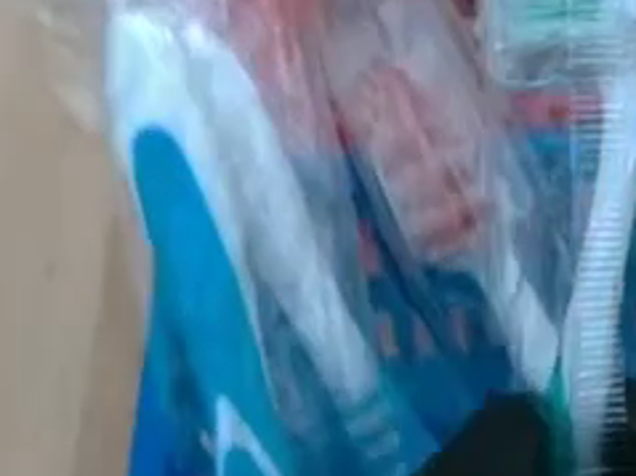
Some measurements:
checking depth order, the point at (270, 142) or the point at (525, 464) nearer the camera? point at (525, 464)
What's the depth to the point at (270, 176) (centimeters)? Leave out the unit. 11.7
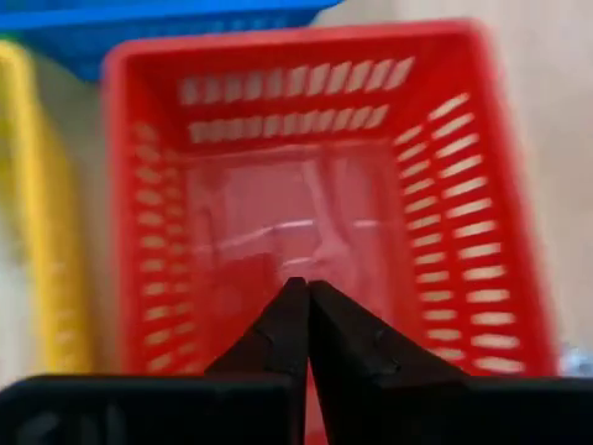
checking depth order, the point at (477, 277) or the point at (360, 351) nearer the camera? point at (360, 351)
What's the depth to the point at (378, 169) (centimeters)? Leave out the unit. 17.1
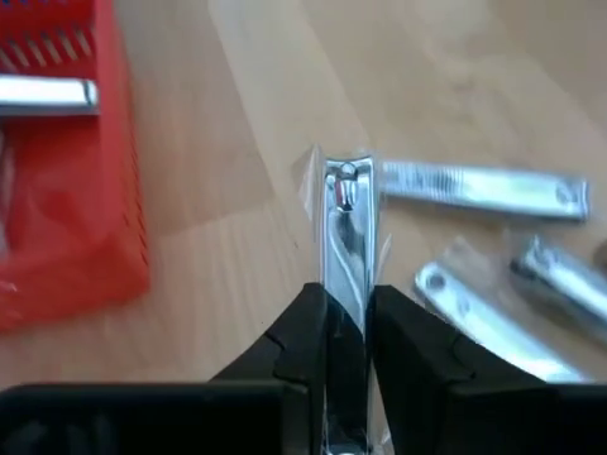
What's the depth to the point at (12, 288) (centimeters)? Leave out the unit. 11.7
